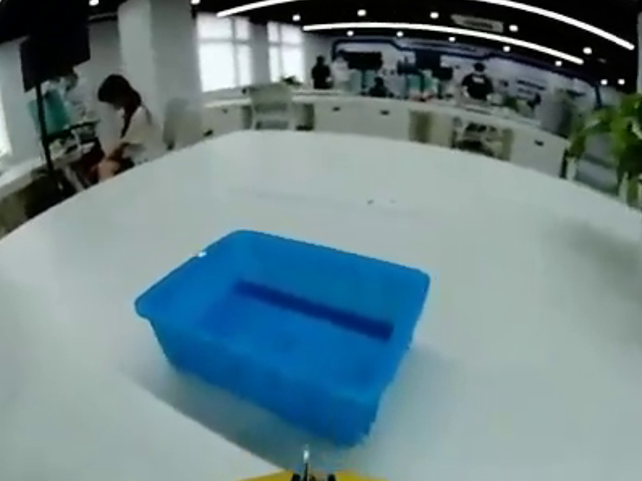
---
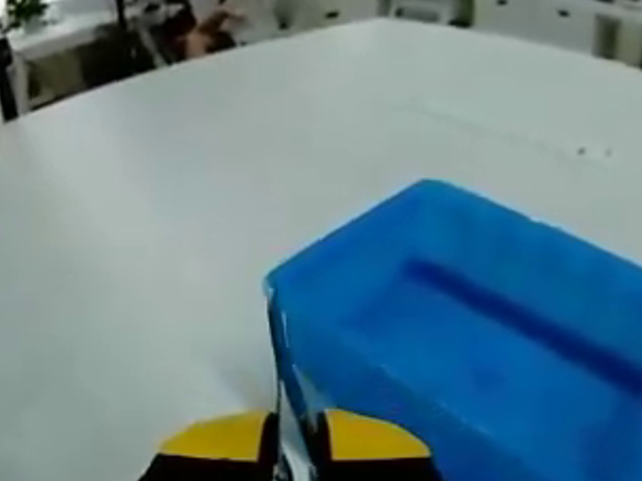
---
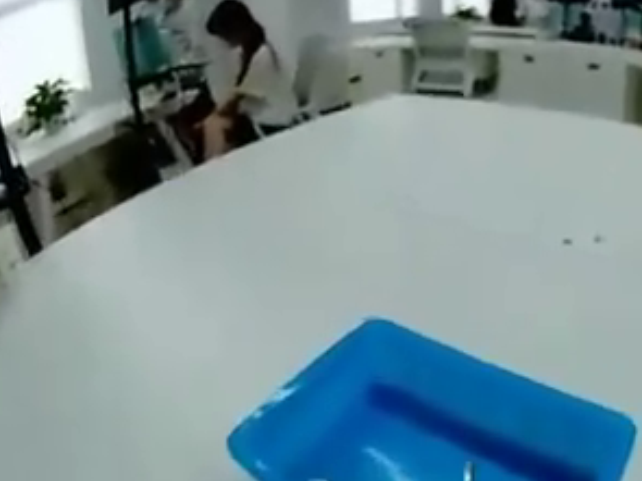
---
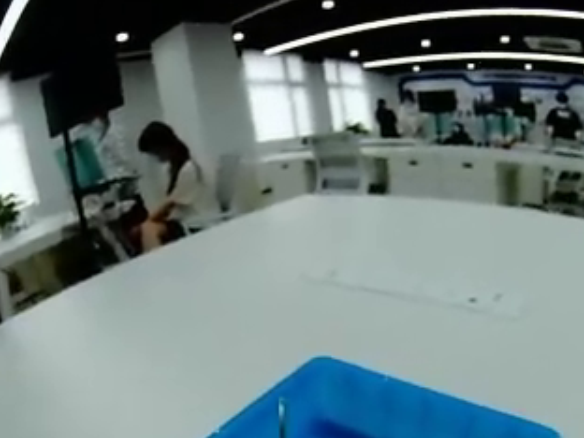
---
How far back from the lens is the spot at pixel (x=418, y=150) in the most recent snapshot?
about 2644 mm

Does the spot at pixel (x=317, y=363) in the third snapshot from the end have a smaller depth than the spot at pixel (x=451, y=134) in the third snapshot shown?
yes

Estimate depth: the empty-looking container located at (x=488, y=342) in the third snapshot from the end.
about 211 mm

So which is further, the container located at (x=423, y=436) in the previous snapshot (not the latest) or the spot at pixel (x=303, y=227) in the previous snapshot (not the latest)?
the spot at pixel (x=303, y=227) in the previous snapshot (not the latest)

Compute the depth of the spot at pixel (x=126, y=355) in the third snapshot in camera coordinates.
about 379 mm

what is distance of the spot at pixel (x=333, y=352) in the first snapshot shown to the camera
about 229 mm

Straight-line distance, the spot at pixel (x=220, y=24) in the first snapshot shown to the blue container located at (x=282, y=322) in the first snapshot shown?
about 5995 mm

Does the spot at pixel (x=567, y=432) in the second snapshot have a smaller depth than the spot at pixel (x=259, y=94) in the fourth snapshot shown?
yes

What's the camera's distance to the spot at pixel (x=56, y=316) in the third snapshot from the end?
about 232 mm

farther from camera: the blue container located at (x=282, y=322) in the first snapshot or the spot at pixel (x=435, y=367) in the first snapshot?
the blue container located at (x=282, y=322) in the first snapshot

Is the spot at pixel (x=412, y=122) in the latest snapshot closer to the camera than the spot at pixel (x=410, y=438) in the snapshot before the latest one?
no

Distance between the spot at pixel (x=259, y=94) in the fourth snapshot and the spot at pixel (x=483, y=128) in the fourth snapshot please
about 3086 mm

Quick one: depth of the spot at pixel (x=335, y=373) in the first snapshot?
about 211 mm

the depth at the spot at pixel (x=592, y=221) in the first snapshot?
about 508 mm

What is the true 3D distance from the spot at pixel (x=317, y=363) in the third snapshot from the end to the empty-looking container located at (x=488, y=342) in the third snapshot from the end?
about 90 mm

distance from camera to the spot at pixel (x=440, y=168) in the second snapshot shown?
about 365 mm

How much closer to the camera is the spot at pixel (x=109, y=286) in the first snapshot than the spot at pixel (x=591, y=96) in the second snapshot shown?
222 mm

